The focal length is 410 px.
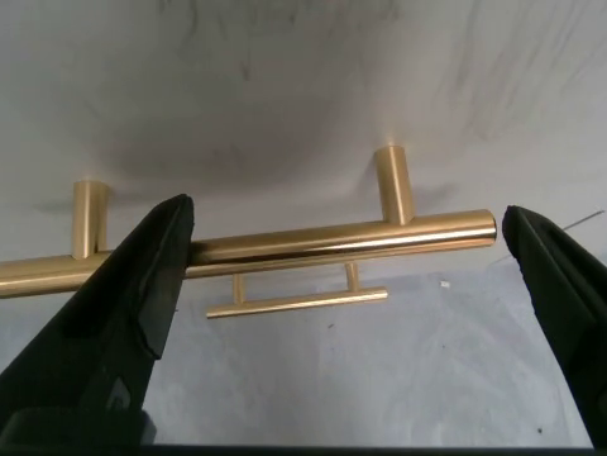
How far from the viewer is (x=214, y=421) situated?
493 millimetres

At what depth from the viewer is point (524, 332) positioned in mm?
482

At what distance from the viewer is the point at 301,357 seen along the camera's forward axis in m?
0.50

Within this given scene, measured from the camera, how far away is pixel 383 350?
1.617 feet

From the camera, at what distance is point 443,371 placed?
481 mm

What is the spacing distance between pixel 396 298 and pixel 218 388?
0.793 feet

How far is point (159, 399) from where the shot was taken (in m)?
0.50

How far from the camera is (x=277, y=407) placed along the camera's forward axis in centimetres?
49.0

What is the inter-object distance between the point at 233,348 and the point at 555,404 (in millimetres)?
385

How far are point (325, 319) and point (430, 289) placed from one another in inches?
5.32

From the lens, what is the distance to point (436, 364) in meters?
0.48

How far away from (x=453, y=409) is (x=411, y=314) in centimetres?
11.7

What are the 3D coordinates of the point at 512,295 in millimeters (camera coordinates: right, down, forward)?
(257, 83, 493)

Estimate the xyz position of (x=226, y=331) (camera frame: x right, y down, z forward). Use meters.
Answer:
(-0.094, 0.128, 0.517)

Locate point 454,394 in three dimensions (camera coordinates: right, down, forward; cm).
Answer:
(17.7, 19.5, 47.4)

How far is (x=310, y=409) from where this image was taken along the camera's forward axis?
0.49m

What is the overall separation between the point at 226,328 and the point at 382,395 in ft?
0.67

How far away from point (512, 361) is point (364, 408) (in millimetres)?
184
